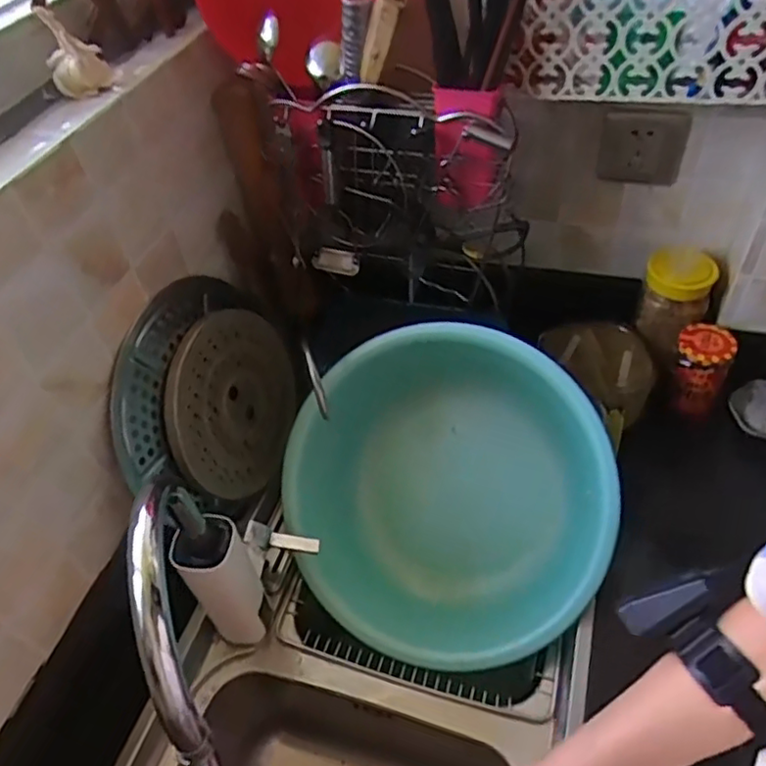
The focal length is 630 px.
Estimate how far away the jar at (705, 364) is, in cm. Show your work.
Opposite edges: (711, 324), (697, 416)
Actual size ≈ 11.9 cm
Size in pixels = sqrt((711 - 697)^2 + (416 - 324)^2) = 93 px
Distance = focal length * actual size / size in pixels = 630 * 11.9 / 93 = 80.6 cm
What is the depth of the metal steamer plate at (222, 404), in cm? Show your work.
Opposite edges: (229, 308), (231, 501)
Actual size ≈ 22.8 cm
Size in pixels = sqrt((231 - 229)^2 + (501 - 308)^2) = 193 px
Distance = focal length * actual size / size in pixels = 630 * 22.8 / 193 = 74.4 cm
